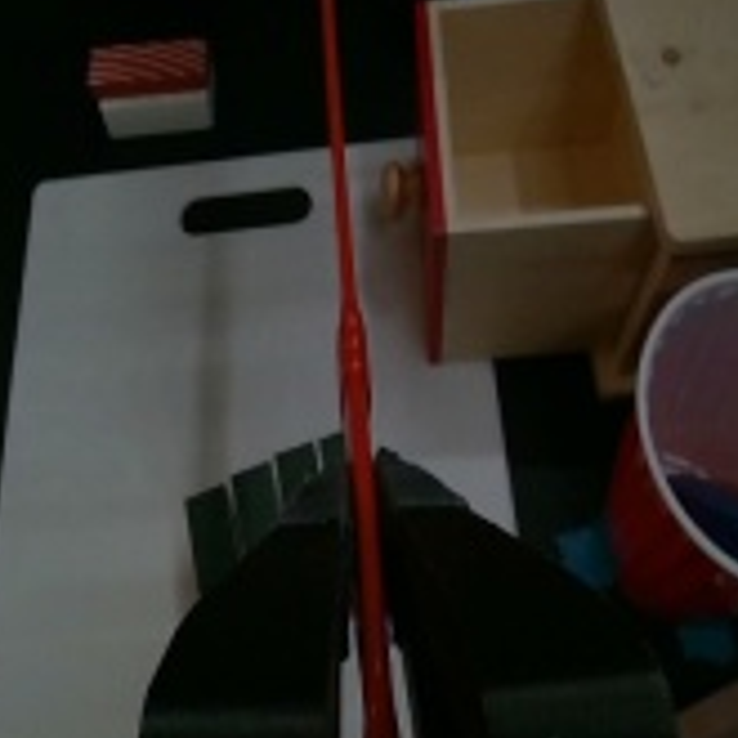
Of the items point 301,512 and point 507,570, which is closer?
point 507,570

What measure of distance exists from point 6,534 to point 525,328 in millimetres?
286

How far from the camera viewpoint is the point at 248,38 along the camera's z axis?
496mm

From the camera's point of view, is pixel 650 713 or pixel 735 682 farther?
pixel 735 682

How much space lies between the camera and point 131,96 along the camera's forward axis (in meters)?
0.431

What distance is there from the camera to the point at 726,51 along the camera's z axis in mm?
327

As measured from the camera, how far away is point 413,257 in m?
0.421

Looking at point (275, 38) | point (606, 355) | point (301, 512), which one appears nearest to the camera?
point (301, 512)

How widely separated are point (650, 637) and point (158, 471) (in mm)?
257

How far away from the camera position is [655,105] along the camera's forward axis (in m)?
0.317

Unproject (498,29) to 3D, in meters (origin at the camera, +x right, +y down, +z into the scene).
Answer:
(0.066, -0.130, 0.368)

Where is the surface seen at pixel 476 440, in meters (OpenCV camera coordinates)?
(0.057, 0.029, 0.377)

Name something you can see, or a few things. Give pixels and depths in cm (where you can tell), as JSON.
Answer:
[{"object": "knife", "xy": [355, 377]}, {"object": "white board", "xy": [158, 422], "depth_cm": 38.2}]

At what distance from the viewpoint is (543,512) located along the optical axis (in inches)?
14.31

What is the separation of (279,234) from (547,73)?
16.7cm

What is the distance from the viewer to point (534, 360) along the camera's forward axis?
39.6cm

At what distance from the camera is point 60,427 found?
0.381 metres

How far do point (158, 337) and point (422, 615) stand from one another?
1.108 ft
